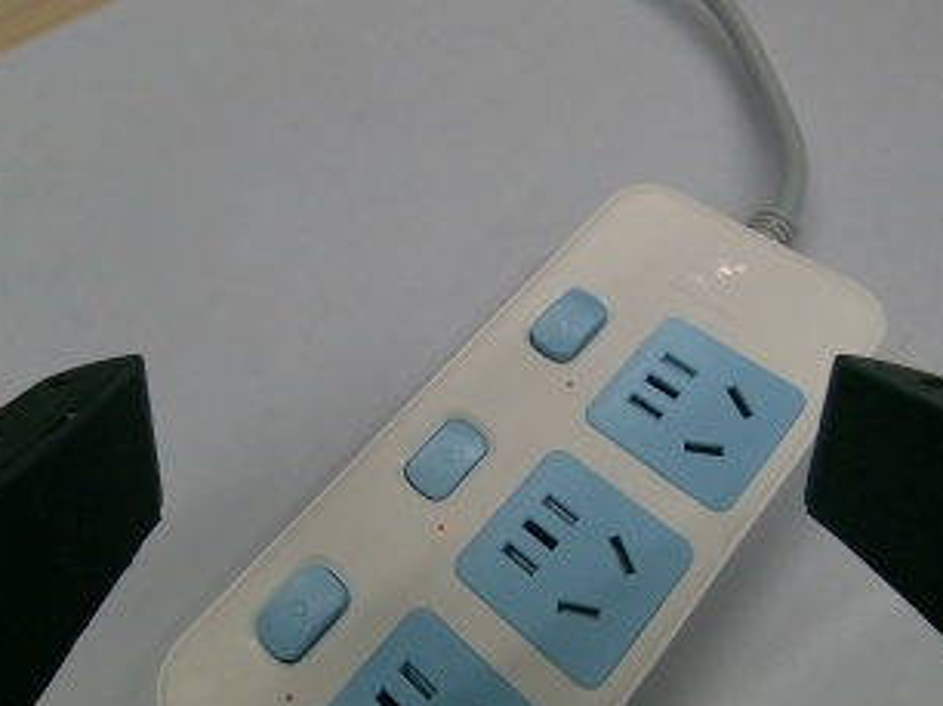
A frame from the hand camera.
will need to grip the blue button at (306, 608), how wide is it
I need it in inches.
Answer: roughly 0.4 in
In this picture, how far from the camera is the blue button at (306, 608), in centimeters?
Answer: 12.9 cm from the camera.
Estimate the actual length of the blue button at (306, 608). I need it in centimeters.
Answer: It comes to about 1.9 cm.
